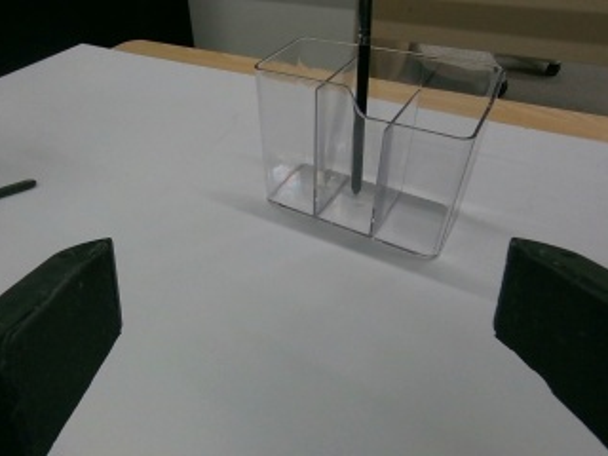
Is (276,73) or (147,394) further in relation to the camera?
(276,73)

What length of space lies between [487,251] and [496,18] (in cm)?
125.9

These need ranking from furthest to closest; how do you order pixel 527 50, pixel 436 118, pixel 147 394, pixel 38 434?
pixel 527 50, pixel 436 118, pixel 147 394, pixel 38 434

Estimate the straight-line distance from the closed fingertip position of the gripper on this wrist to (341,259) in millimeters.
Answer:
154

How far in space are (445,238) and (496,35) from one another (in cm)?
128.1

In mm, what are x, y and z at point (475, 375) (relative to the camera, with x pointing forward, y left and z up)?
(206, -83, -71)

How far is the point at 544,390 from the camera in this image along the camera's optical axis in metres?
0.20

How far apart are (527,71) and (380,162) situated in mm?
2031

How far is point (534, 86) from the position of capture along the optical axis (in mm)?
1802

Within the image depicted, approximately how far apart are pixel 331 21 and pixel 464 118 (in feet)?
4.41

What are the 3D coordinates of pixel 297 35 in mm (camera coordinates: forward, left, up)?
(1517, 27, 710)

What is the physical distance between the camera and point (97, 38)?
1318 millimetres

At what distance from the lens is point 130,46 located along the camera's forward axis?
0.64m

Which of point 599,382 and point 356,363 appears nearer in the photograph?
point 599,382

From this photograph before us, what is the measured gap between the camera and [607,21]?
1.15 metres

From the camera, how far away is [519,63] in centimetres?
195.4

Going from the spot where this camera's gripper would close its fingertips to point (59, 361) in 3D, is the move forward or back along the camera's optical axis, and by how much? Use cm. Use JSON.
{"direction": "back", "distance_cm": 4.6}

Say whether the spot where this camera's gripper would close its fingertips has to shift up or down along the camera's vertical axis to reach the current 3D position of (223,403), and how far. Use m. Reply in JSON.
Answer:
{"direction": "down", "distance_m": 0.075}

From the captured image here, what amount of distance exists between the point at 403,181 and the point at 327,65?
0.10 m

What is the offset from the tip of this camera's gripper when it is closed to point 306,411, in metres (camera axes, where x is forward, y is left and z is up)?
(0.079, -0.002, -0.077)

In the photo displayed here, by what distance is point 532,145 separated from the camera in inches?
14.24

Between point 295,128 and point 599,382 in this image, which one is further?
point 295,128

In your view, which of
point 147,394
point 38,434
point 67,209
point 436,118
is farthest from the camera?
point 67,209

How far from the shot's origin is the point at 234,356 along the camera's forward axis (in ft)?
0.70

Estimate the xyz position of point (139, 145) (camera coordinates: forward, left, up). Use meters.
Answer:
(0.371, 0.153, 0.077)

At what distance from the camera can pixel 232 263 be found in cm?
26.1

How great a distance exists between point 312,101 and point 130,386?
0.18 meters
